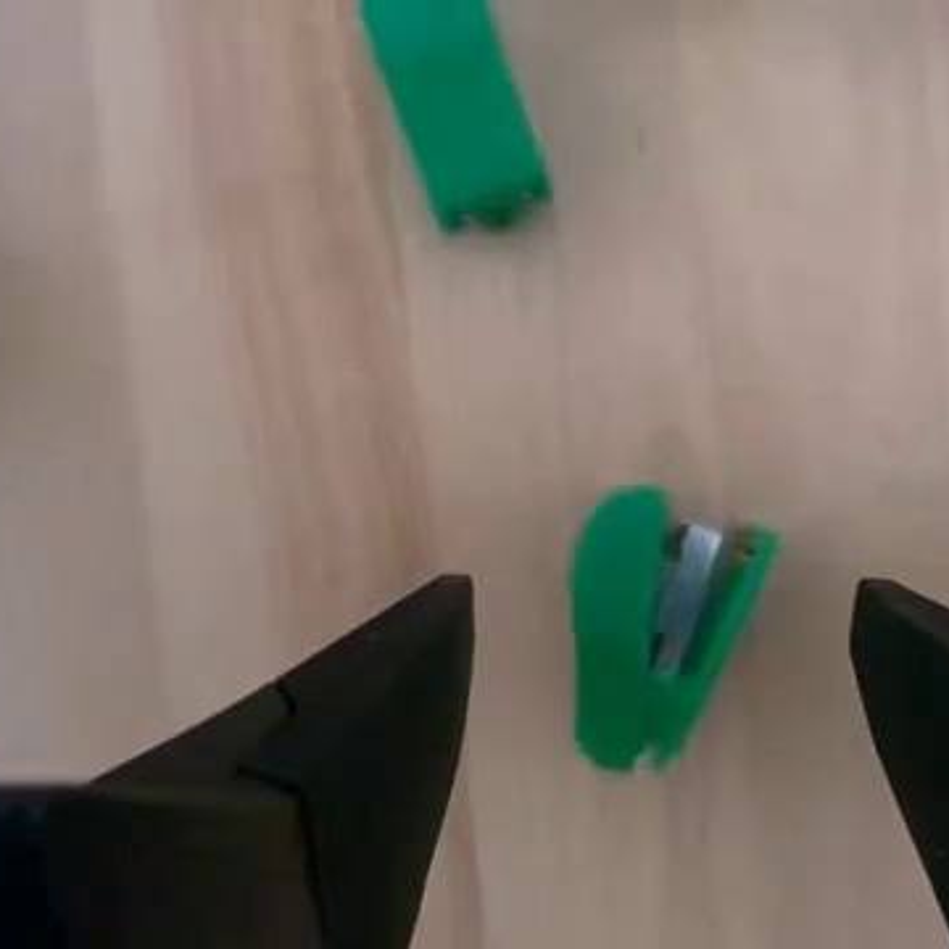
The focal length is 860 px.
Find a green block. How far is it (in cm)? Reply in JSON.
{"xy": [433, 40], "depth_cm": 11.7}
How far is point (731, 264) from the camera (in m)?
0.133
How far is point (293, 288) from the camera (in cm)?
13.6
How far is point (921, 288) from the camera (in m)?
0.132
